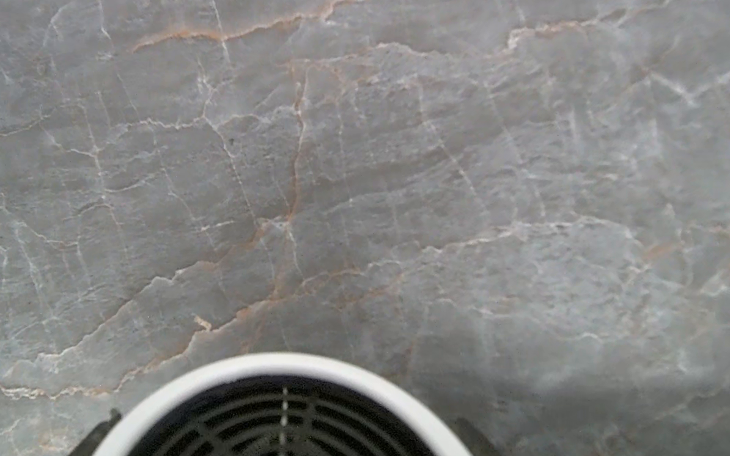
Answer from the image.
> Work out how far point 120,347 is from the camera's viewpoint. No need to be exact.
Approx. 13 centimeters.
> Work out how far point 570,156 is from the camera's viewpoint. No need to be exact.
Approx. 14 centimeters.
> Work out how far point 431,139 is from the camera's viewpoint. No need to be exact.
Approx. 14 centimeters.
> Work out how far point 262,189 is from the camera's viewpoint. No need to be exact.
Approx. 13 centimeters.
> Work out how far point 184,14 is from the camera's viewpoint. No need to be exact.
Approx. 13 centimeters.
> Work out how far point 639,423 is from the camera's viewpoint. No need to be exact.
Approx. 14 centimeters.
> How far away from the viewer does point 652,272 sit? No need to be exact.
Approx. 14 centimeters.
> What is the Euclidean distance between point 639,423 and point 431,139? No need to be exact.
Approx. 10 centimeters.
